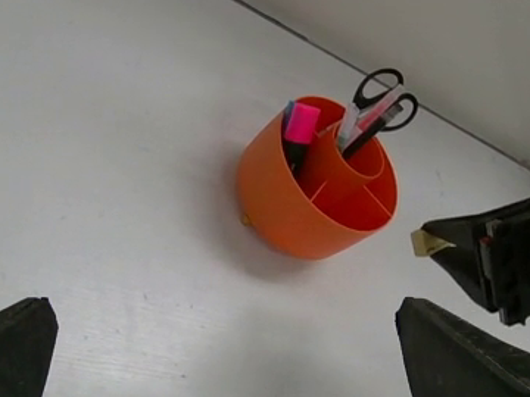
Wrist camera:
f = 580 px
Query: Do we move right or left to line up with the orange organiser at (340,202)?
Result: right
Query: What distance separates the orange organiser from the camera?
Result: 0.560 m
